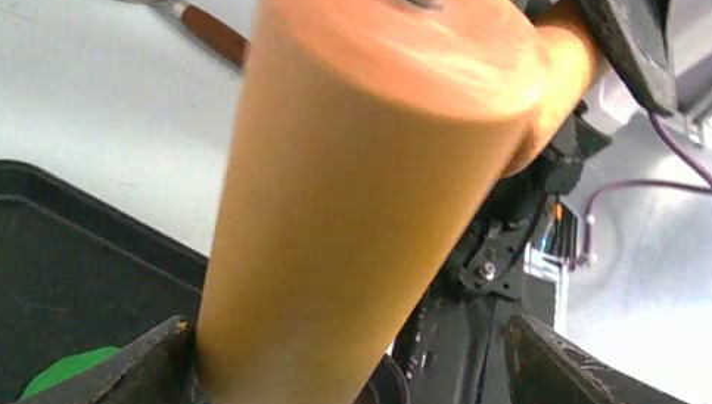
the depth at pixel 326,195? 8 cm.
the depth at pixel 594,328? 56 cm.
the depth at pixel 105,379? 10 cm.
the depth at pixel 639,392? 9 cm.
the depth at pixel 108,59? 56 cm.
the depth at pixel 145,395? 11 cm.
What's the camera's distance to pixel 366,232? 8 cm.
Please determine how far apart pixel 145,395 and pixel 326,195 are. 6 cm.
